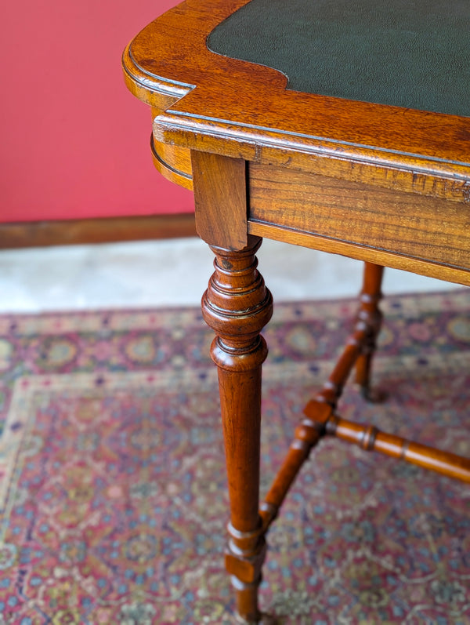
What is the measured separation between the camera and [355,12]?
2.41 feet

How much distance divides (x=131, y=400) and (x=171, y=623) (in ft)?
1.65

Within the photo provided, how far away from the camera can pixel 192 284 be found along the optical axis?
5.75 ft

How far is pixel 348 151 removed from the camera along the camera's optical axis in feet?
1.54

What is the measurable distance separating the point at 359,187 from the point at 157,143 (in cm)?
23

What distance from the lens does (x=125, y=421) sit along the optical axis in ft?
4.41

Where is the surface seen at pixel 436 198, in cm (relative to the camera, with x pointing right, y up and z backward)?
(15, 8, -47)

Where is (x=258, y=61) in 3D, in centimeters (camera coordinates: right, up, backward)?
(2, 24, -62)

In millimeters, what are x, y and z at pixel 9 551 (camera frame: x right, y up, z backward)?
(-392, -414, -1110)

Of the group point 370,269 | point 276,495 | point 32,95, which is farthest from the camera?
point 32,95

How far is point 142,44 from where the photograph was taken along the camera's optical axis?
65cm

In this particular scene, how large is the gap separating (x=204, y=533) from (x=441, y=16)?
0.88 meters

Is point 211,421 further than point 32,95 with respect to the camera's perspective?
No

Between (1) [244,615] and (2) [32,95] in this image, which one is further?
(2) [32,95]

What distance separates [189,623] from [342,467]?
1.35ft

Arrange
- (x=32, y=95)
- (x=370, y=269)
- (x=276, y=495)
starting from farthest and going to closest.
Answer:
(x=32, y=95) > (x=370, y=269) > (x=276, y=495)

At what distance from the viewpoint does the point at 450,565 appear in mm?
1079

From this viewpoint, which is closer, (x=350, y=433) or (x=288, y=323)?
(x=350, y=433)

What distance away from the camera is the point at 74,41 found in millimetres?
1615

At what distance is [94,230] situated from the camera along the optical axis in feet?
6.27

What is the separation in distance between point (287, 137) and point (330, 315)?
116 cm

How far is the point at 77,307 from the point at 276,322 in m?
0.52

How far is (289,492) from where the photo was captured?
1205mm
